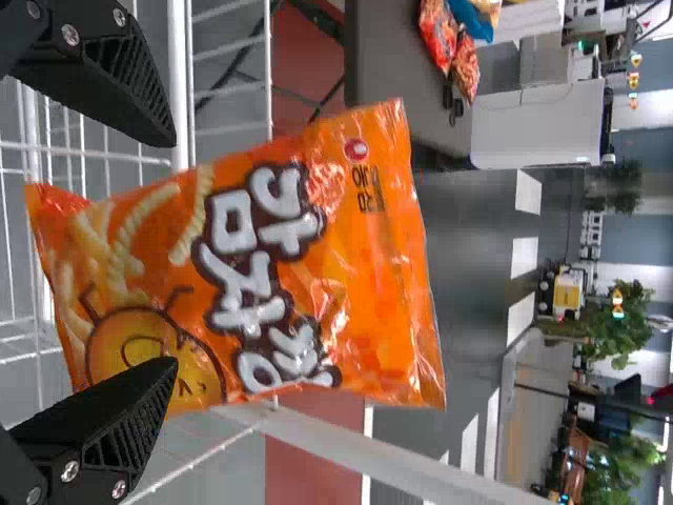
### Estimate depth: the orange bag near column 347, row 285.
The distance from the camera to the orange bag near column 347, row 285 is 21.5 cm.

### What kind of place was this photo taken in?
It was taken in a large indoor room with plants, tables and equipment, like an office or lab.

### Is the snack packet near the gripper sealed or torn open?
It looks sealed

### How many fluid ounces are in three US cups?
There are 24 US fluid ounces in three US cups.

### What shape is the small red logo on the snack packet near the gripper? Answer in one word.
Round

